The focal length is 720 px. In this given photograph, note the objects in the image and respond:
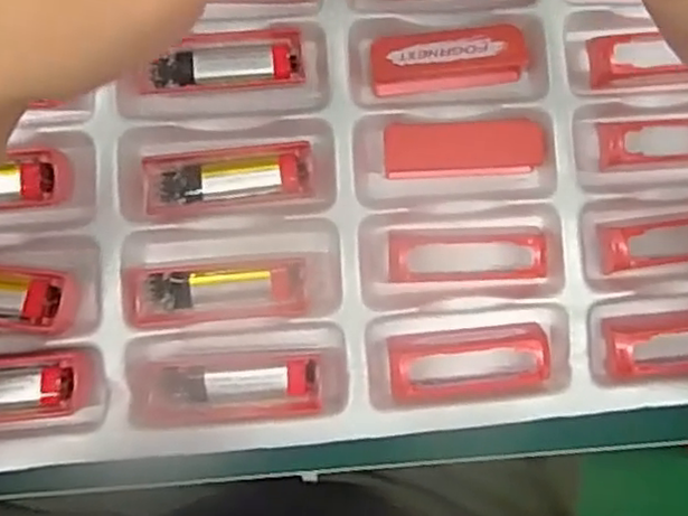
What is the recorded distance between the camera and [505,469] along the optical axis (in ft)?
1.591

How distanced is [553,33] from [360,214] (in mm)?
137

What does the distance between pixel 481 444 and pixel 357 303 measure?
0.119 meters

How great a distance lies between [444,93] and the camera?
368 millimetres

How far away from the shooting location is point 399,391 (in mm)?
352

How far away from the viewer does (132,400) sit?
14.19 inches

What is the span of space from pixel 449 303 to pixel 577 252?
2.77 inches

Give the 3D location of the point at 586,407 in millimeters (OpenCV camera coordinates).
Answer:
(121, 73, 355)

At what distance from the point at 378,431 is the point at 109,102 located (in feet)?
0.670

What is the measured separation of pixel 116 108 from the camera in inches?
14.13

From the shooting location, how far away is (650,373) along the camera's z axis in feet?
1.136

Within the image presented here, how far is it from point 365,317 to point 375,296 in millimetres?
15

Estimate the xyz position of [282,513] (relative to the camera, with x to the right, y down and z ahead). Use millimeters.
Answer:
(-34, 153, 475)

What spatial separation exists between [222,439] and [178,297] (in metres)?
0.070

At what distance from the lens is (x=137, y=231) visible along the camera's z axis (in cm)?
36.0

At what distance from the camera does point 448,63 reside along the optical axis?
13.82 inches

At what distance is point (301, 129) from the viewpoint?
36.0 cm

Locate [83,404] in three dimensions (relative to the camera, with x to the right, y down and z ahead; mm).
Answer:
(-116, 65, 363)
